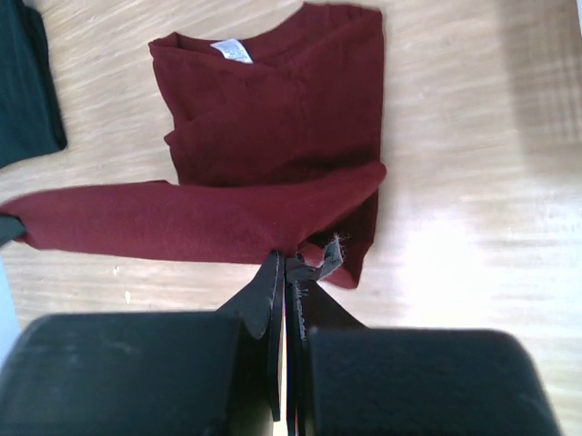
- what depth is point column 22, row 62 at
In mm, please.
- 494 mm
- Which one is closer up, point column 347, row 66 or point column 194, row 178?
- Point column 347, row 66
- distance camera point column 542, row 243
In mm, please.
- 273 mm
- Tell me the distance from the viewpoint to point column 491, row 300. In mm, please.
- 298 mm
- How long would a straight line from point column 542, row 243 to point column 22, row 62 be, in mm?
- 659 mm
